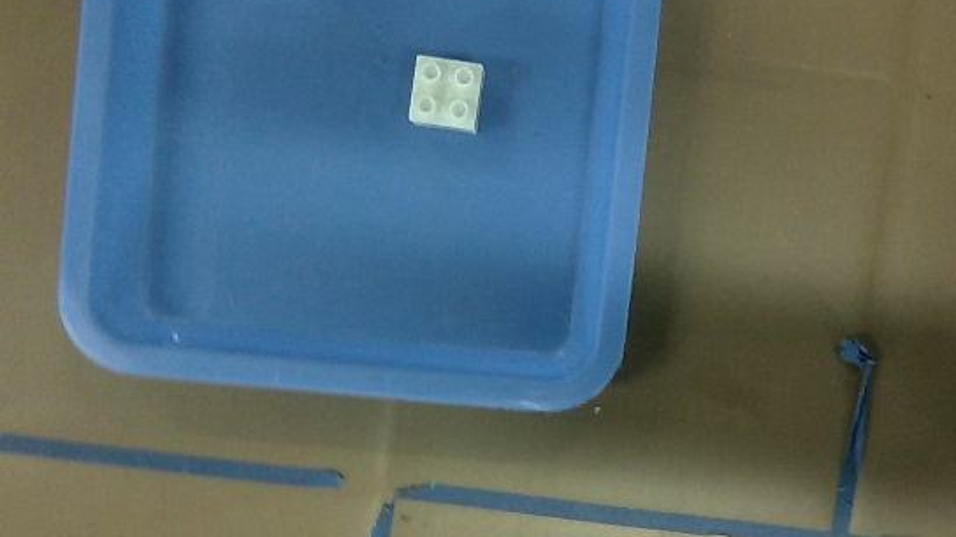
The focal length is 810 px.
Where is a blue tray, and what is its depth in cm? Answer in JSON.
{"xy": [275, 234], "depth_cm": 41.2}
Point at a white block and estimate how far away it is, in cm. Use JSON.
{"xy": [447, 85], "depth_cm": 39.3}
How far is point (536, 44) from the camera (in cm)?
41.4
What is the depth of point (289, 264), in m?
0.413
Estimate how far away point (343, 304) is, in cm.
41.5
